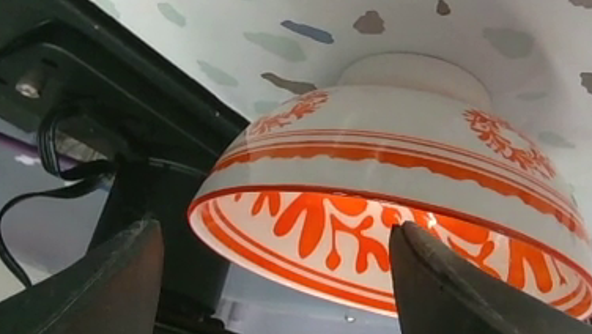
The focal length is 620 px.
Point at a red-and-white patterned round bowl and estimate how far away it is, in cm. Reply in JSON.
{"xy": [403, 142], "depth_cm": 13.7}
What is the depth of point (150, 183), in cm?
25.8
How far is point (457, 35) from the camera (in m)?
0.169
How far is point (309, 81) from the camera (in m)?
0.211
